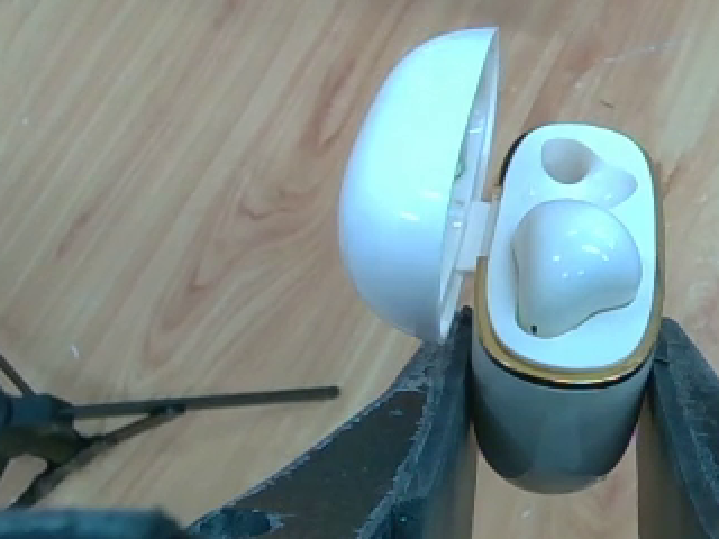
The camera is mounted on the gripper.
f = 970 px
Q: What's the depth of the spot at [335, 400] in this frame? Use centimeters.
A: 42.1 cm
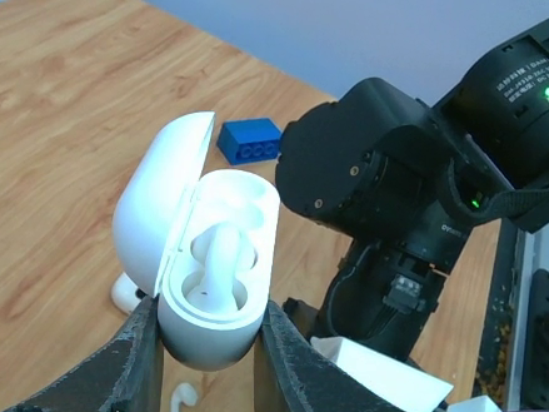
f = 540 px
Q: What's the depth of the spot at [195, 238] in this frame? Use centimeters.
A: 12.7 cm
